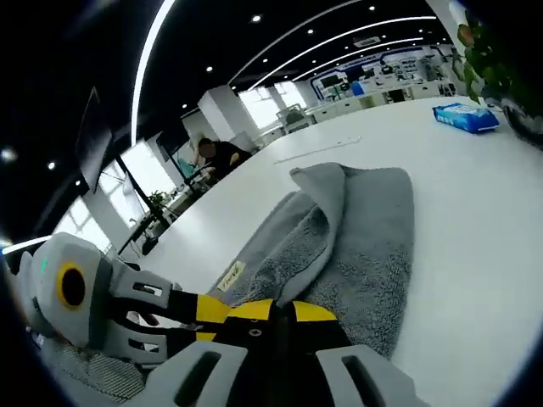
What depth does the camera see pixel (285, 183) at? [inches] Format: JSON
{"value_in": 14.9}

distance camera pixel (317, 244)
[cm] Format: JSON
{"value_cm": 14.1}

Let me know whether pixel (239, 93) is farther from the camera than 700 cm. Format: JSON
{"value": false}

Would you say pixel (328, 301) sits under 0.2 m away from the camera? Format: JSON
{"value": true}

